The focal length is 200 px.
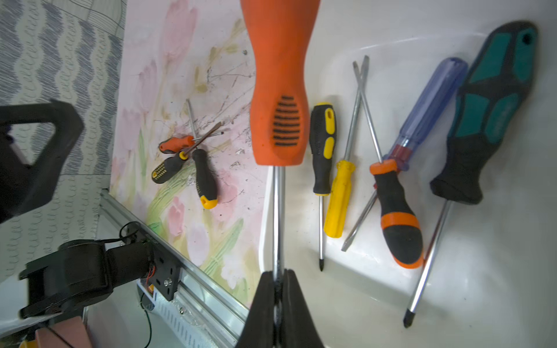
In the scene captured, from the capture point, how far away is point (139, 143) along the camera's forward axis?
44.3 centimetres

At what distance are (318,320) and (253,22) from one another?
188mm

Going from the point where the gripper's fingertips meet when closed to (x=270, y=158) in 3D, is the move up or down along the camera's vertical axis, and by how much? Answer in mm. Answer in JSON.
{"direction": "up", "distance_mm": 55}

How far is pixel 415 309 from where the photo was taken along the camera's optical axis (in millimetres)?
154

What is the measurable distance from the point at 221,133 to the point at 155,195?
22.1cm

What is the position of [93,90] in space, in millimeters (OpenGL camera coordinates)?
(-471, 190, -503)

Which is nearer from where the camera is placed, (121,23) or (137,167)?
(137,167)

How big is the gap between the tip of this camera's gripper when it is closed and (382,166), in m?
0.112

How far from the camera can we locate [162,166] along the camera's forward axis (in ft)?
1.112

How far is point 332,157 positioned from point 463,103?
0.335 ft

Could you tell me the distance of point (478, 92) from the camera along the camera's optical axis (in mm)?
125

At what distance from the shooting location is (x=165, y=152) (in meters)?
0.351

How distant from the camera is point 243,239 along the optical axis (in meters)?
0.270

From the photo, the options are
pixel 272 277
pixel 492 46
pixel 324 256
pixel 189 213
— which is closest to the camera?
pixel 272 277

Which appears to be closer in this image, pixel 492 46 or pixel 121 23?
pixel 492 46

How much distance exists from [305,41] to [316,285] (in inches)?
7.55

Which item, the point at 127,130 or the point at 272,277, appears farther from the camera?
the point at 127,130

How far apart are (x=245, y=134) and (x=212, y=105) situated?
8.6 centimetres

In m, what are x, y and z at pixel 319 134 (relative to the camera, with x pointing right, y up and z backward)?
(0.042, 0.031, -0.186)

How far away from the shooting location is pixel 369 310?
169 mm

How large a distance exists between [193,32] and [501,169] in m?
0.427

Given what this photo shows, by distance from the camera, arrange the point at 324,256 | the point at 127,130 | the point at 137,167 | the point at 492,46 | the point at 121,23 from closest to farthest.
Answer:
the point at 492,46, the point at 324,256, the point at 137,167, the point at 127,130, the point at 121,23

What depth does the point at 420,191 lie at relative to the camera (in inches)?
6.41

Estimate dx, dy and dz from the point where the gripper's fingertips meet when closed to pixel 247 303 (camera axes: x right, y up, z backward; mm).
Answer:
(-39, -118, -170)

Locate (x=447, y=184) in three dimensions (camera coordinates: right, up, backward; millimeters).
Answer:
(119, -9, -135)

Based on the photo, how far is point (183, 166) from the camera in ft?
1.146

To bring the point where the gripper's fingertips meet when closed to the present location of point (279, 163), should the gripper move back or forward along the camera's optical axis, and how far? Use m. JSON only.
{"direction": "back", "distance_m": 0.023}
